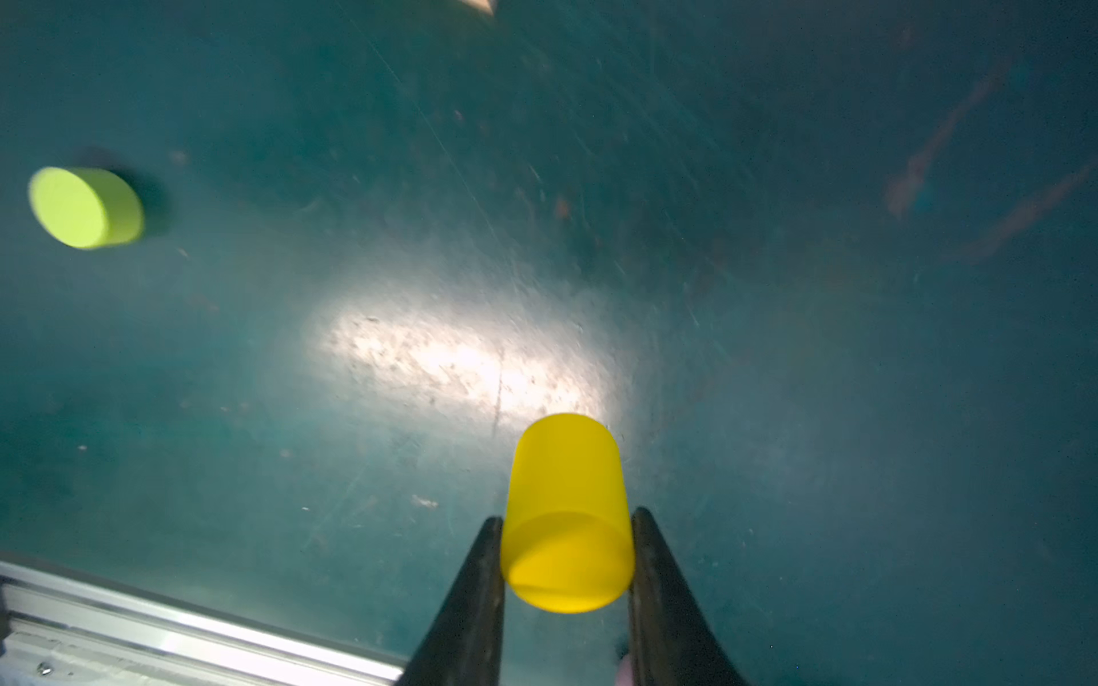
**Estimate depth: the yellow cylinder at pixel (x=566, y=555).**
About 0.08 m.

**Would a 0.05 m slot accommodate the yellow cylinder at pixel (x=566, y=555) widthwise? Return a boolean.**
True

